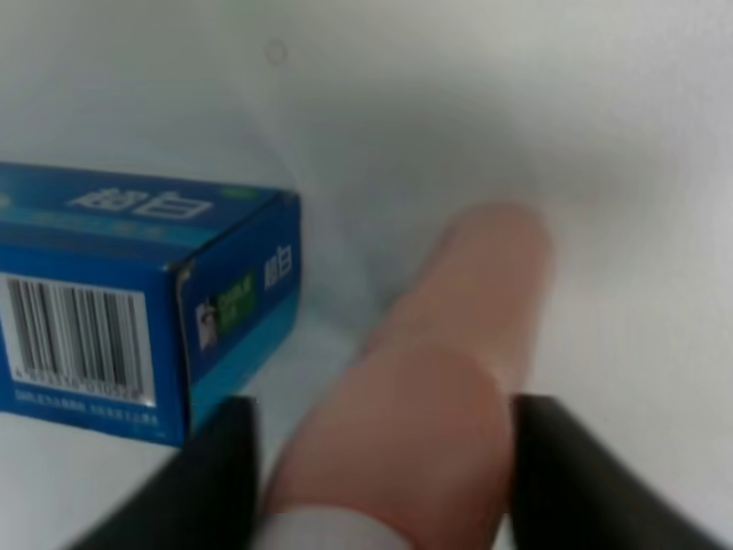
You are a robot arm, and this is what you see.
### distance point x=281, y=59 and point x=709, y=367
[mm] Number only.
127

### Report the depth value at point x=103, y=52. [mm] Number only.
183

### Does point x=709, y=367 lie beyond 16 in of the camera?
no

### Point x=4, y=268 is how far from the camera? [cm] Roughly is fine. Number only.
14

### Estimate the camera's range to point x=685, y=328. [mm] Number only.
166

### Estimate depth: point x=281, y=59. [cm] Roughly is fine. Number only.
17

